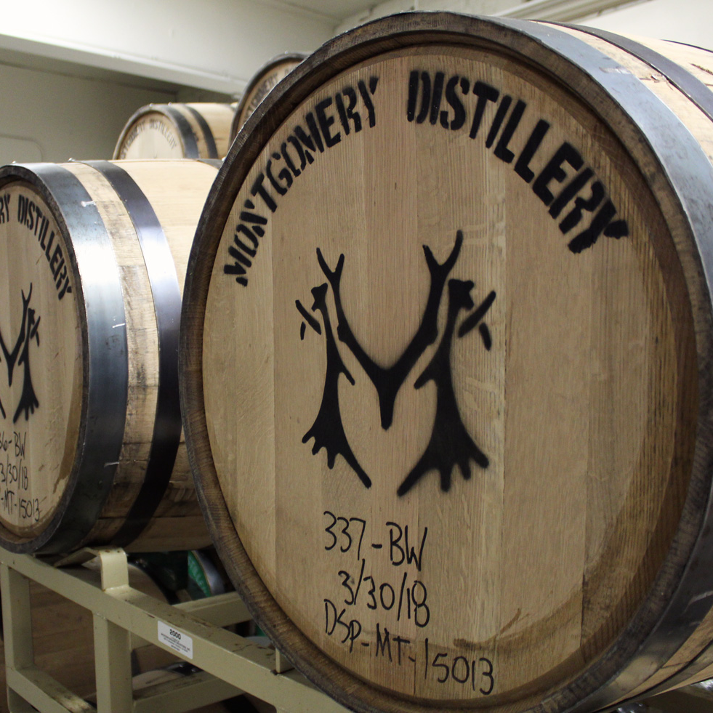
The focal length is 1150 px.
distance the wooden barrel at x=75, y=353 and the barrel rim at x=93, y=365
Approx. 6.6 cm
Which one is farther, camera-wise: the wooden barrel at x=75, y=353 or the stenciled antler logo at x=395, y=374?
The wooden barrel
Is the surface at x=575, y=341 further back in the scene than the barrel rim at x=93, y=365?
No
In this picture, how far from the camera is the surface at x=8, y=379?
Approx. 171.4 cm
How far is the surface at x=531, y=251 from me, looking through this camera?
Approx. 101.8 cm
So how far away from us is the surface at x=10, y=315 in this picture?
Approx. 170.3 cm
